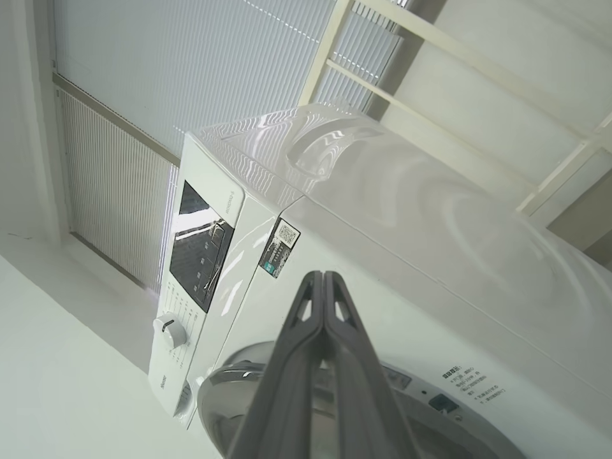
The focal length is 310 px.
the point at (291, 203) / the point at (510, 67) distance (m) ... 0.878
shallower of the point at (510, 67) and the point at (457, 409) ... point at (457, 409)
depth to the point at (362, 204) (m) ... 0.340
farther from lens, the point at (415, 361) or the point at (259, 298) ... point at (259, 298)
